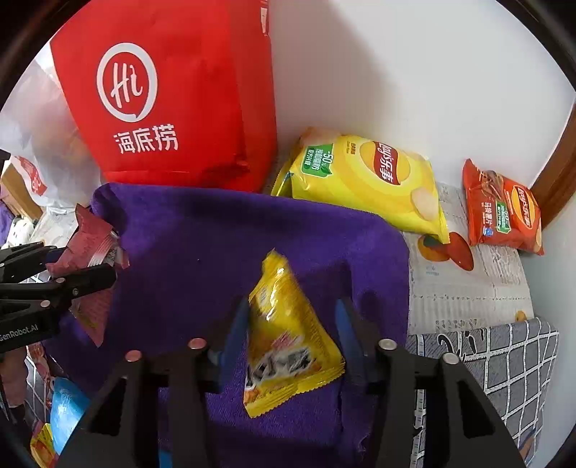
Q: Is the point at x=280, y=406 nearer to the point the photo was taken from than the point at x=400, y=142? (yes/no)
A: yes
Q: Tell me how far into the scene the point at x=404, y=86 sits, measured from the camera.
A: Around 178 millimetres.
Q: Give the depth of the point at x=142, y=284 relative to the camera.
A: That's 171 millimetres.
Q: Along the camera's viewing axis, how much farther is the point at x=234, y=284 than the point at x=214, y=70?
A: 67 millimetres more distance.
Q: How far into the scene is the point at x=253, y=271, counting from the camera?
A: Depth: 180 millimetres.
